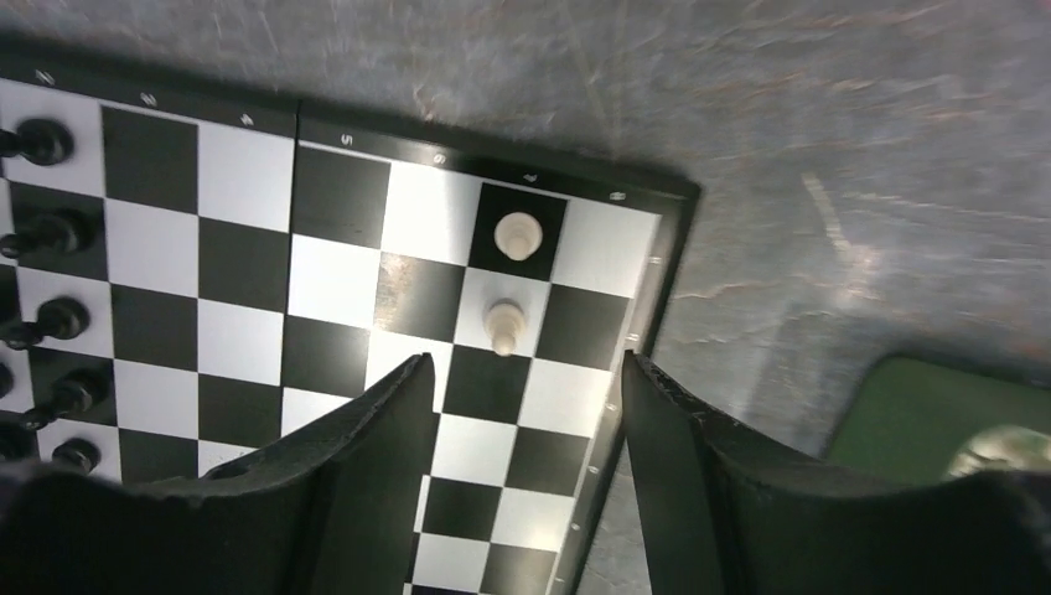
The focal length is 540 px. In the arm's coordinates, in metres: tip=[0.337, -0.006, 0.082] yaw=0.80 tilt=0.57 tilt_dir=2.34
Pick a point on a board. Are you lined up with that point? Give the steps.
Board: pixel (294, 260)
Where the gripper would land: (525, 302)
Gap right in the picture ~ -0.084 m
Gap up in the picture ~ 0.017 m
Picture right, in the arm's axes = (cos(yaw), sin(yaw)) = (cos(0.80), sin(0.80)) = (0.697, 0.717)
Picture up, in the arm's axes = (-sin(yaw), cos(yaw)) = (-0.717, 0.697)
Move = gap right * picture right + gap up * picture up = -0.084 * (0.697, 0.717) + 0.017 * (-0.717, 0.697) = (-0.071, -0.048) m
Goal = tip + move = (0.337, -0.006) + (-0.071, -0.048) = (0.266, -0.054) m
Distance to move = sqrt((-0.071)**2 + (-0.048)**2) = 0.086 m
Lined up (within 0.02 m)? 0.086 >= 0.02, so no
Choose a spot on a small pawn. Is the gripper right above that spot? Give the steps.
Small pawn: pixel (37, 141)
Where the gripper would land: (525, 302)
Gap right in the picture ~ -0.160 m
Gap up in the picture ~ 0.060 m
Picture right, in the arm's axes = (cos(yaw), sin(yaw)) = (cos(0.80), sin(0.80)) = (0.697, 0.717)
Picture up, in the arm's axes = (-sin(yaw), cos(yaw)) = (-0.717, 0.697)
Move = gap right * picture right + gap up * picture up = -0.160 * (0.697, 0.717) + 0.060 * (-0.717, 0.697) = (-0.155, -0.073) m
Goal = tip + move = (0.337, -0.006) + (-0.155, -0.073) = (0.182, -0.079) m
Distance to move = sqrt((-0.155)**2 + (-0.073)**2) = 0.171 m
Lined up (within 0.02 m)? 0.171 >= 0.02, so no
